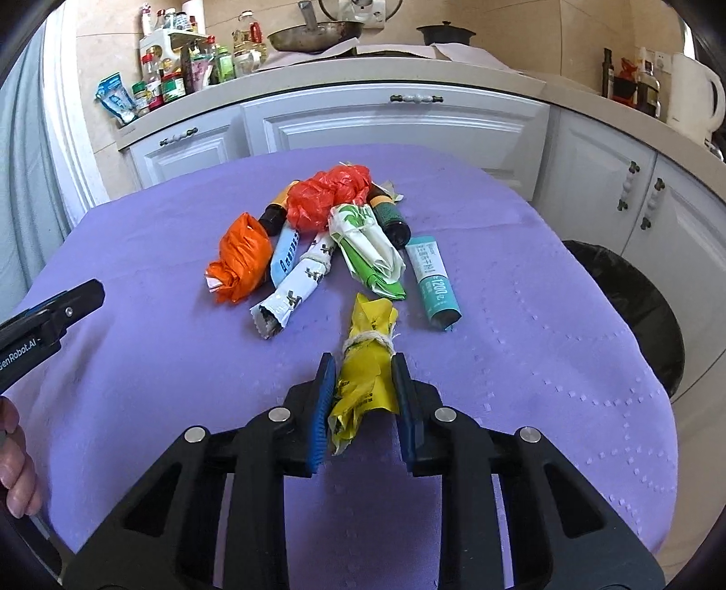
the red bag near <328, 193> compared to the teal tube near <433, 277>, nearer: the teal tube
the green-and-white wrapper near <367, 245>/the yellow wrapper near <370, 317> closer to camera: the yellow wrapper
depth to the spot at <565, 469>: 47 millimeters
